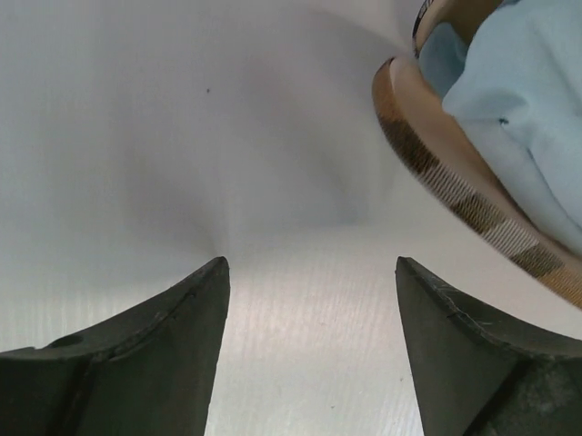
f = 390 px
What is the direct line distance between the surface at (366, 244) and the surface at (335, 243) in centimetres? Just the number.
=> 1.5
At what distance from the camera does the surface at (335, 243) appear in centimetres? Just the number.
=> 16.7
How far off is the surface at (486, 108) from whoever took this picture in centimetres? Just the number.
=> 14.6
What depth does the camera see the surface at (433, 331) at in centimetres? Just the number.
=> 10.0
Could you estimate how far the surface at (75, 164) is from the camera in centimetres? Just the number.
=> 13.8
